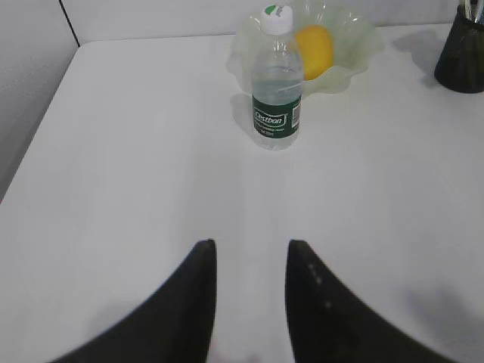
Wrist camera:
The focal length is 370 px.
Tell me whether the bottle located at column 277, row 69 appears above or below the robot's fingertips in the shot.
above
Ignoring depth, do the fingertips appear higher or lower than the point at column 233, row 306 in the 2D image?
higher
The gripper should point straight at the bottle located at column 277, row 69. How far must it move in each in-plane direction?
right by 3.4 cm, up by 2.8 cm
